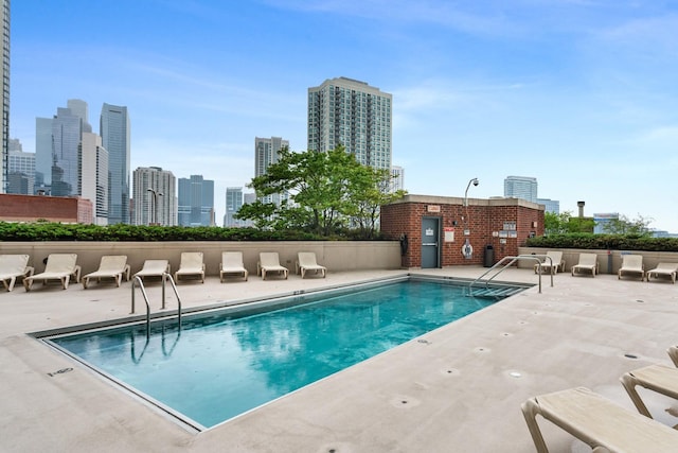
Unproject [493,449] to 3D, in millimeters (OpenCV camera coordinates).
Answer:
(942, 1359, 2156)

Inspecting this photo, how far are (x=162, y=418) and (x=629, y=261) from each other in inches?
504

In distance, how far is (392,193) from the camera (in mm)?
15266

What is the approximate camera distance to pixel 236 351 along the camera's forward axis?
4.81 meters

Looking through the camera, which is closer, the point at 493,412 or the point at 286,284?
the point at 493,412

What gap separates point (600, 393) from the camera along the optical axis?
300cm

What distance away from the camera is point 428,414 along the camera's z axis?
258 centimetres

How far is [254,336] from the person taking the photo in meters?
5.49

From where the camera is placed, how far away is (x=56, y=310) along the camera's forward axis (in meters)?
6.00

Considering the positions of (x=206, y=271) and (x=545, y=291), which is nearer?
(x=545, y=291)

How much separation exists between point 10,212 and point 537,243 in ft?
101

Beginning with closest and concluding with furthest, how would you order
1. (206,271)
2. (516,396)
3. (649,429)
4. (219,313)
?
(649,429)
(516,396)
(219,313)
(206,271)

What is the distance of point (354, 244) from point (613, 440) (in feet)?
36.8

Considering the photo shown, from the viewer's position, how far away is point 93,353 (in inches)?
176

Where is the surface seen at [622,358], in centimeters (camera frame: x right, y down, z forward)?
(309, 143, 384)

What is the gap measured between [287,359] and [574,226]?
26848 millimetres

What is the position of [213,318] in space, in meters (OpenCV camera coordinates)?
(-2.24, 1.64, 6.29)

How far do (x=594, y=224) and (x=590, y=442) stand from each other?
94.1 ft

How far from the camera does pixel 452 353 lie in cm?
397

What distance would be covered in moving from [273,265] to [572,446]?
29.0 ft

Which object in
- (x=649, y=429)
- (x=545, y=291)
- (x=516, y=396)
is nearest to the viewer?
(x=649, y=429)

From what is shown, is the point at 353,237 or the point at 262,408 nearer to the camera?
the point at 262,408

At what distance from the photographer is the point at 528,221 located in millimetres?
14234
